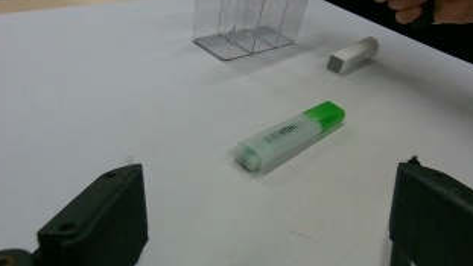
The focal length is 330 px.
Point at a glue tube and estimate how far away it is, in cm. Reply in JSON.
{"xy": [268, 145], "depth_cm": 23.7}
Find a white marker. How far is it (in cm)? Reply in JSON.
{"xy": [349, 55], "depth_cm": 37.5}
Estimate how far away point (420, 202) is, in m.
0.09
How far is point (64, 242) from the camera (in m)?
0.06
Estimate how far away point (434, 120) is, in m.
0.34
